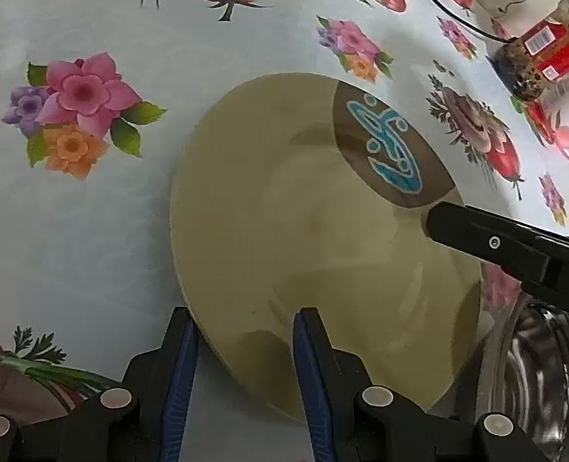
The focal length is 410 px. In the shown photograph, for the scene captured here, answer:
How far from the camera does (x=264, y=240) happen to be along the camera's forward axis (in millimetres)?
140

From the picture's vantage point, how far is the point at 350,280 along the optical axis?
0.156m

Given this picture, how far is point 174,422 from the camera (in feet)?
0.249

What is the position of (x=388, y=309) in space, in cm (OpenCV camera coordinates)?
(4.2, 3.2, 15.9)

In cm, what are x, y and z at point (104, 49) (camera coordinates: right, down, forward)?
(-7.4, -7.6, 14.6)

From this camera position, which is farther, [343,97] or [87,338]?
[343,97]

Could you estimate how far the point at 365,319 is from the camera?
0.152 m

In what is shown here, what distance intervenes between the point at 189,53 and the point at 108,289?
11.1 cm

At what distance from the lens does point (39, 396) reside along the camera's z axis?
9.8cm

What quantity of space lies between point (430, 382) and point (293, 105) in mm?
126

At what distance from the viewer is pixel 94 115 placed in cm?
13.5

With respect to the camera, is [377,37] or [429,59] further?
[429,59]

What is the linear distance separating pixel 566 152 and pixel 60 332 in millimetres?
510

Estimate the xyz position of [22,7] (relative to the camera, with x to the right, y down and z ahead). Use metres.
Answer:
(-0.113, -0.099, 0.132)

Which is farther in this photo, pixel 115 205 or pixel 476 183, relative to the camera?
pixel 476 183

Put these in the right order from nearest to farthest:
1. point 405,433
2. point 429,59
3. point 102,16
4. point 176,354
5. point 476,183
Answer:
1. point 405,433
2. point 176,354
3. point 102,16
4. point 476,183
5. point 429,59

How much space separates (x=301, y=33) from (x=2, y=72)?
15.8 centimetres

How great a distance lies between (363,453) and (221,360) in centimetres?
5.4

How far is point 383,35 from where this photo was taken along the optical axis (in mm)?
259

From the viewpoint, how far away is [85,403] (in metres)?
0.070

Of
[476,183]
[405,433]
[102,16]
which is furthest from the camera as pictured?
[476,183]

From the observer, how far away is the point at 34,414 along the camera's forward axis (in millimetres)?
95

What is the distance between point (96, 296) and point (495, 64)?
0.421m
